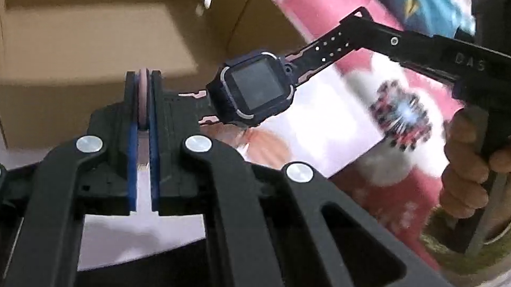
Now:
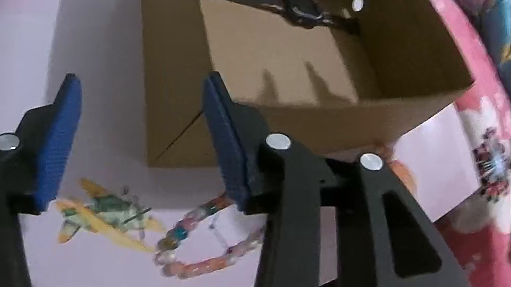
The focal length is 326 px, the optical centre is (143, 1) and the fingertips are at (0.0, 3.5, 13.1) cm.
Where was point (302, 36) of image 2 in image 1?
[149, 36]
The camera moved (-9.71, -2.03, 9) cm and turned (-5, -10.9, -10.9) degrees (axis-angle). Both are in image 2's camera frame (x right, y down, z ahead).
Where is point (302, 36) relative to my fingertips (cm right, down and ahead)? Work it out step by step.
In image 1: (149, 36)
Lens distortion: too large to triangulate
Estimated depth ≈ 32.2 cm
Right of the camera ≈ 17.3 cm
Down from the camera ≈ 3.7 cm
Offset = (right, down, depth) − fingertips = (17.3, 3.7, 32.2) − (0.0, 3.5, 13.1) = (17.3, 0.2, 19.1) cm
Between the fingers? no
